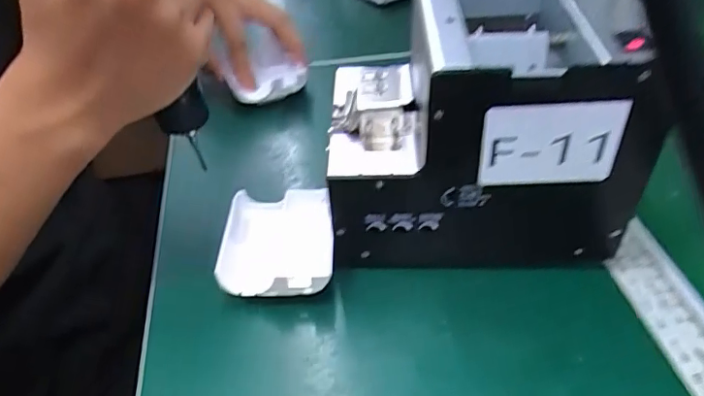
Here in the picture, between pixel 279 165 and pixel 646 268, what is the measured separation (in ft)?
0.903

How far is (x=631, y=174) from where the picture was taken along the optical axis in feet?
0.987

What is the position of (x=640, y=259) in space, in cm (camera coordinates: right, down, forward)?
(18.9, 4.0, 35.5)

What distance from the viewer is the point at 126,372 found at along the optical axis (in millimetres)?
472

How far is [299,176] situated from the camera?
1.390 ft

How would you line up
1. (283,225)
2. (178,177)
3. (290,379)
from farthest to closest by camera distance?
(178,177) → (283,225) → (290,379)

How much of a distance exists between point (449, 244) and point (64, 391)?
357mm

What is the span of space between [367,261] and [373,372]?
0.074 meters

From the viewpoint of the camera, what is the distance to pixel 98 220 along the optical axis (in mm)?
520

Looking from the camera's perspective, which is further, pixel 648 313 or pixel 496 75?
pixel 648 313

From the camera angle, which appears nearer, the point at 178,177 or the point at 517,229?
the point at 517,229

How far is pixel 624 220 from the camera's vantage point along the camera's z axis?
323mm

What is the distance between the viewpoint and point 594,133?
281 mm

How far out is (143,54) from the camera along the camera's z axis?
26.2 cm

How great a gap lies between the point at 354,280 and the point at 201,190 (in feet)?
0.672

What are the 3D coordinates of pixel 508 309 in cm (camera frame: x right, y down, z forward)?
(9.7, 6.9, 33.5)

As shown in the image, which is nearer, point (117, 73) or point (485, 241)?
point (117, 73)

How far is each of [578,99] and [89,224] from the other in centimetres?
44.7

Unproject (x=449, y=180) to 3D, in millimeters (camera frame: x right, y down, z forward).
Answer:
(55, -10, 304)

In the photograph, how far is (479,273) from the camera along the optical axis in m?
0.356

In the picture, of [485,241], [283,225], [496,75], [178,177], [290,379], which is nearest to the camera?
[496,75]

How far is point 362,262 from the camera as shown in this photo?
0.357 metres
